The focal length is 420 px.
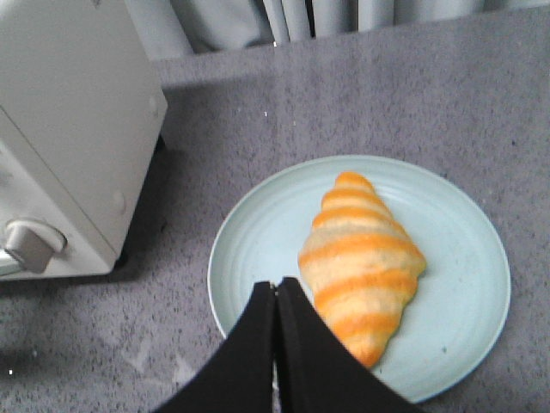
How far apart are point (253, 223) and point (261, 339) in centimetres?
27.1

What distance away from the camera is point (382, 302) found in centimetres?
26.4

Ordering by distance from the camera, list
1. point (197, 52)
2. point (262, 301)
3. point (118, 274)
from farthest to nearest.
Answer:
point (197, 52) > point (118, 274) > point (262, 301)

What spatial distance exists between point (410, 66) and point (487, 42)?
97 millimetres

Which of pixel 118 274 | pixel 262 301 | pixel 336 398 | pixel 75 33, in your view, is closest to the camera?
pixel 336 398

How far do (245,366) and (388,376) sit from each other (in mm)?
222

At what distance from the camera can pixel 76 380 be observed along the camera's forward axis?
29.6cm

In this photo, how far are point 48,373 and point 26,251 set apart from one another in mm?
98

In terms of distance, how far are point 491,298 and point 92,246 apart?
0.268m

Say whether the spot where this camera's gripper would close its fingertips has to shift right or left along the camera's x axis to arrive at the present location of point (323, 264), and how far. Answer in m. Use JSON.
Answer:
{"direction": "right", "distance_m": 0.029}

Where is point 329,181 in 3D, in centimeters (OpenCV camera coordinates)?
(4.5, -1.4, 37.0)

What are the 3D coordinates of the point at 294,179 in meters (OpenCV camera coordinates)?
(0.014, -0.016, 0.367)

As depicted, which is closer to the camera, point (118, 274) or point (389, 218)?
point (389, 218)

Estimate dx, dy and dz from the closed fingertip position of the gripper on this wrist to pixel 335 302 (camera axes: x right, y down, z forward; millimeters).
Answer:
(36, 35, 153)

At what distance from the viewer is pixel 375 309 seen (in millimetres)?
261

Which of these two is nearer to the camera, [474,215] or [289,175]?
[474,215]

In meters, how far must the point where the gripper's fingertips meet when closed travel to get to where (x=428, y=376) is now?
0.180

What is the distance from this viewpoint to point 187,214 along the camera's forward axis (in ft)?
1.265

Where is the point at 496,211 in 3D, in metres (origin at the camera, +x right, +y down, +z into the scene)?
(0.174, 0.011, 0.339)

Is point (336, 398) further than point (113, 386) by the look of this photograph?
No

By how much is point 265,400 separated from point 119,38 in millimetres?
347

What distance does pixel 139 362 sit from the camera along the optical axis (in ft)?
0.979

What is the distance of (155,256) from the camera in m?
0.358

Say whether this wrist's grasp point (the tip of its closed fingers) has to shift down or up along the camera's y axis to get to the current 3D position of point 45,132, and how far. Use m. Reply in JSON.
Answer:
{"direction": "up", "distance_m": 0.070}

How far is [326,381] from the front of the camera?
68 mm

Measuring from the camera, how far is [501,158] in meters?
0.375

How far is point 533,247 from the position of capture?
31.3cm
